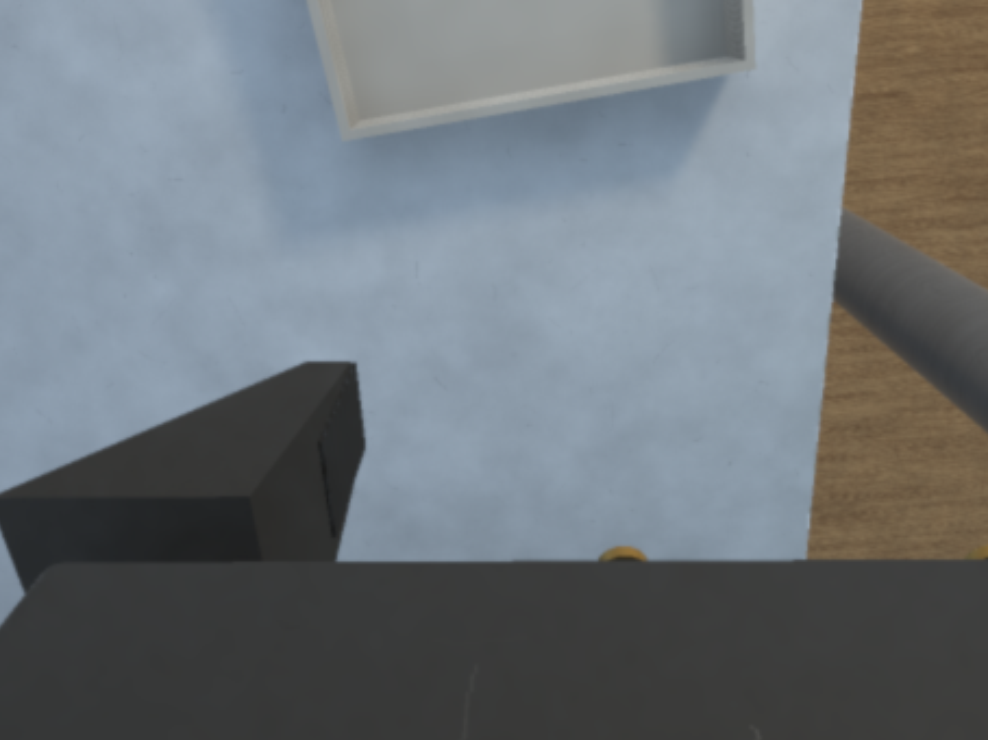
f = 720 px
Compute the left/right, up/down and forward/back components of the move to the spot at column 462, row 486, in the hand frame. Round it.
Left: 6 centimetres; down: 24 centimetres; forward: 28 centimetres.

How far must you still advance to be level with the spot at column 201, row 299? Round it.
About 28 centimetres.

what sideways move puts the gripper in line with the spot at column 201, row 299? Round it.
Left: 21 centimetres.

